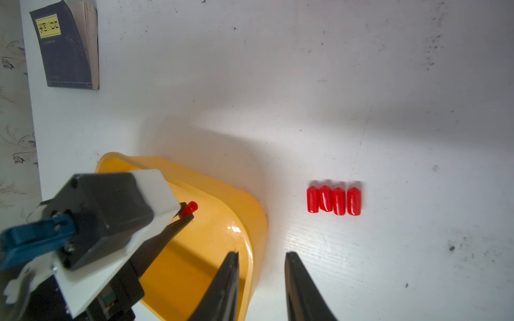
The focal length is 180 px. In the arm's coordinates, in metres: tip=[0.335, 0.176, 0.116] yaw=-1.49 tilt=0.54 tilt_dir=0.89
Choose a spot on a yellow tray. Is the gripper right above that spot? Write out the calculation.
Yellow tray: at (227, 226)
Going straight down, the gripper lands at: (299, 200)
Offset right in the image: about -0.091 m
Offset up in the image: about -0.044 m
Image right, in the arm's axes = (cos(yaw), sin(yaw)) = (cos(-1.49), sin(-1.49)) = (0.081, -0.997)
Image up, in the arm's axes = (-sin(yaw), cos(yaw)) = (0.997, 0.081)
Move = offset right * image right + offset up * image up = -0.091 * (0.081, -0.997) + (-0.044) * (0.997, 0.081) = (-0.051, 0.087) m
Goal = tip + move = (0.335, 0.176) + (-0.051, 0.087) = (0.284, 0.263) m
Distance to move = sqrt((-0.051)^2 + 0.087^2) = 0.101 m
Lined up (within 0.02 m)? 0.101 >= 0.02, so no
